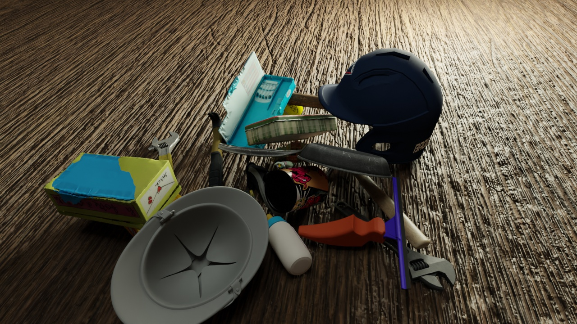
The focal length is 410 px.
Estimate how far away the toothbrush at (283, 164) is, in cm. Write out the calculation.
Edge pixels: (274, 165), (293, 163)
True size across the line of sight: about 4.2 cm
Size in pixels = sqrt((293 - 274)^2 + (165 - 163)^2) = 19 px
Distance from the camera = focal length * true size / size in pixels = 410 * 4.2 / 19 = 90.6 cm
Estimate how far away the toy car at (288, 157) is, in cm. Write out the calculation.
Edge pixels: (273, 160), (301, 160)
True size across the line of sight: about 6.6 cm
Size in pixels = 301 - 273 = 28 px
Distance from the camera = focal length * true size / size in pixels = 410 * 6.6 / 28 = 96.6 cm
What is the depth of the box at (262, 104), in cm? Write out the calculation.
Edge pixels: (269, 74), (230, 145)
True size across the line of sight: about 19.4 cm
Size in pixels = sqrt((269 - 230)^2 + (145 - 74)^2) = 81 px
Distance from the camera = focal length * true size / size in pixels = 410 * 19.4 / 81 = 98.2 cm
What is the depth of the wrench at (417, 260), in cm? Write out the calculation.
Edge pixels: (335, 208), (455, 277)
True size across the line of sight: about 25.0 cm
Size in pixels = sqrt((455 - 335)^2 + (277 - 208)^2) = 138 px
Distance from the camera = focal length * true size / size in pixels = 410 * 25.0 / 138 = 74.3 cm
